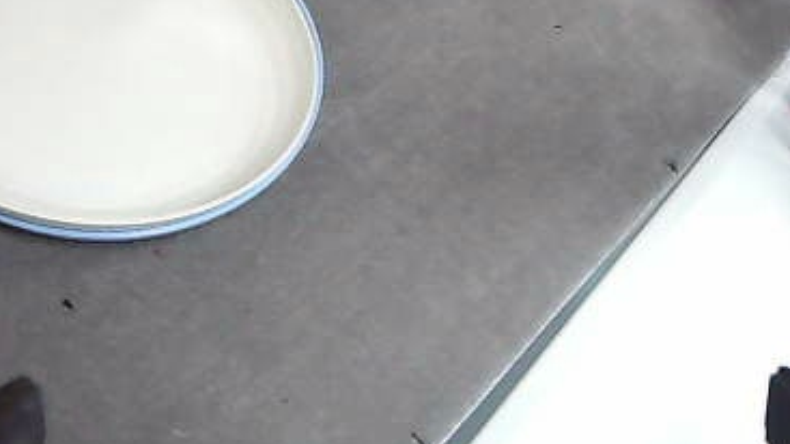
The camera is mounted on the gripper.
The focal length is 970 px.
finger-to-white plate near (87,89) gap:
384 mm
